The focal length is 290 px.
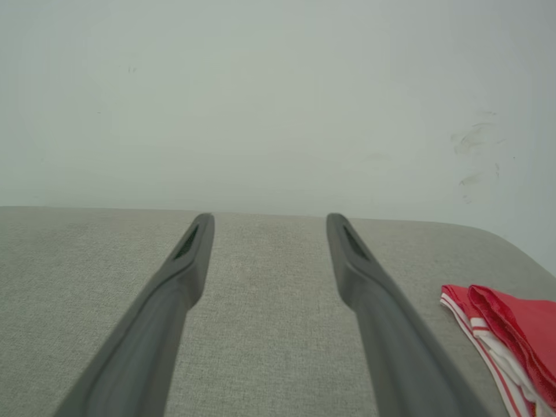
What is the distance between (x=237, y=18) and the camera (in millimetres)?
552

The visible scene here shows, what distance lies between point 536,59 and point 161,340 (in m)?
0.755

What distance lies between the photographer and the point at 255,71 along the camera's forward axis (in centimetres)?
58.6

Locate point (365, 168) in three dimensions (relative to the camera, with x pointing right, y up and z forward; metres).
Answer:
(0.194, 0.091, 0.644)

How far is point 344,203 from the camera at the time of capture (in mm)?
683

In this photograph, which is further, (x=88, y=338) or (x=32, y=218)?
(x=32, y=218)

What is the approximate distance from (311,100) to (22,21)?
679 millimetres

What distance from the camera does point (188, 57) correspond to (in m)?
0.588

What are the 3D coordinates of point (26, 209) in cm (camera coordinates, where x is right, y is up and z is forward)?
(-51.3, -0.2, 54.7)

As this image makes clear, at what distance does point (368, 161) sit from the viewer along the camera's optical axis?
637 millimetres

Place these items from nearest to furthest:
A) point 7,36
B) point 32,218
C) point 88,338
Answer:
point 88,338
point 32,218
point 7,36

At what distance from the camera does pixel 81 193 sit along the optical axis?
75.4 cm

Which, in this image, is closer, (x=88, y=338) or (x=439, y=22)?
(x=88, y=338)

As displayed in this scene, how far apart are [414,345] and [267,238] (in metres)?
0.361

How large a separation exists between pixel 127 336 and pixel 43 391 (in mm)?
239

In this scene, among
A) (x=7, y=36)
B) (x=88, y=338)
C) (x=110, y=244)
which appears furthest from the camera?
(x=7, y=36)

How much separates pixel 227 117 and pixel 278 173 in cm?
17.2

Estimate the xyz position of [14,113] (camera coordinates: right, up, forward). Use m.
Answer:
(-0.680, 0.247, 0.681)

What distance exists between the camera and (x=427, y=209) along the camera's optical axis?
66.8 cm

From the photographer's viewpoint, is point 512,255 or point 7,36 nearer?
point 512,255

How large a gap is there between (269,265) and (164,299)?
28.5cm

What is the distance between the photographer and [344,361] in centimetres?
24.3

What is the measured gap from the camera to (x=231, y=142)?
0.651 metres
